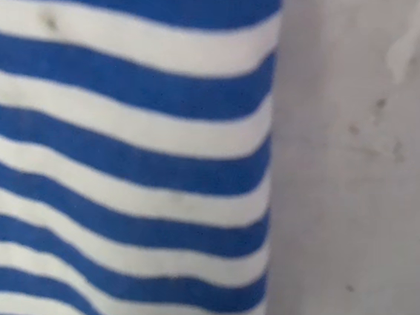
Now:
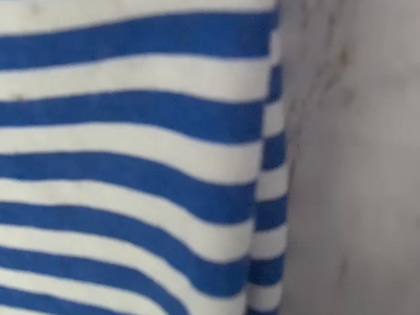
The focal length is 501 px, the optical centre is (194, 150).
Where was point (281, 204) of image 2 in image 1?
moved
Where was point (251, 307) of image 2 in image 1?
moved
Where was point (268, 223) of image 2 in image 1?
moved
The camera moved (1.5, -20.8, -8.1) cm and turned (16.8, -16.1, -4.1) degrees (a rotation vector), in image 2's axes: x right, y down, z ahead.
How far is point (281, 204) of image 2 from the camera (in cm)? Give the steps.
Match in image 1: it moved, so can't triangulate
Estimated depth ≈ 8.0 cm
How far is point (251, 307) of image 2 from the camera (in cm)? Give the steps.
Match in image 1: it moved, so can't triangulate
Estimated depth ≈ 8.6 cm
